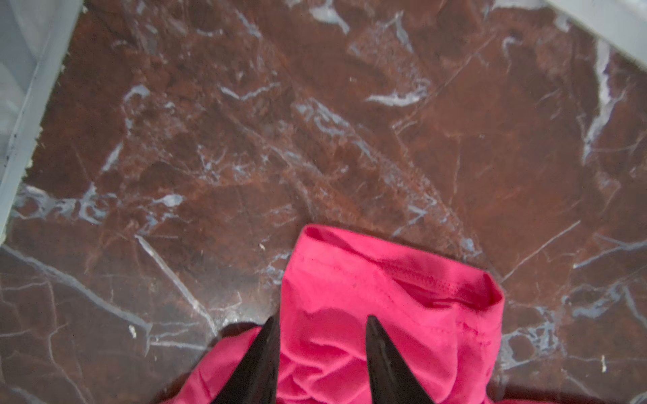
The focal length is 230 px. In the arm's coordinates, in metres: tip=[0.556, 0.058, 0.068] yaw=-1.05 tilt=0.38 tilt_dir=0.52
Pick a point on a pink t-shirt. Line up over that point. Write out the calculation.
Pink t-shirt: at (353, 275)
Going straight down, the gripper lands at: (320, 278)
Error right in the image ≈ 0.021 m
Error up in the image ≈ 0.002 m
Image right, in the arm's axes = (cos(yaw), sin(yaw)) = (cos(-1.05), sin(-1.05)) = (0.498, -0.867)
Image up, in the arm's axes = (-sin(yaw), cos(yaw)) = (0.867, 0.498)
Move = error right × image right + error up × image up = 0.021 × (0.498, -0.867) + 0.002 × (0.867, 0.498) = (0.012, -0.017) m
New position = tip + move = (0.556, 0.058) + (0.012, -0.017) = (0.568, 0.041) m
Distance to move = √(0.012² + (-0.017)²) = 0.021 m
Lined up before the move (within 0.02 m)? 0.021 ≥ 0.02, so no
